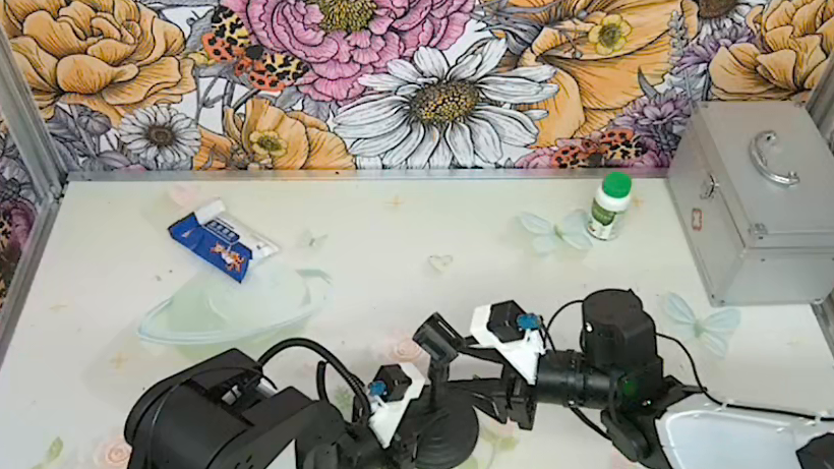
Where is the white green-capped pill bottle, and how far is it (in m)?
(612, 196), 1.096 m
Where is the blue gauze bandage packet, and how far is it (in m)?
(234, 249), 1.097 m
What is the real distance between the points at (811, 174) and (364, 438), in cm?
68.2
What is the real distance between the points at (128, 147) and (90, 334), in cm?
33.8
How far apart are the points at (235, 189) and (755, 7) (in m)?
0.801
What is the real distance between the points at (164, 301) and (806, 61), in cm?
98.1
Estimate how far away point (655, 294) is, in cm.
109.7
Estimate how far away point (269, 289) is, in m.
1.103
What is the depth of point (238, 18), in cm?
105.6
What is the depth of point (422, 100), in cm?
116.4
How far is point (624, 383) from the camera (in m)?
0.729
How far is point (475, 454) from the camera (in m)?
0.936
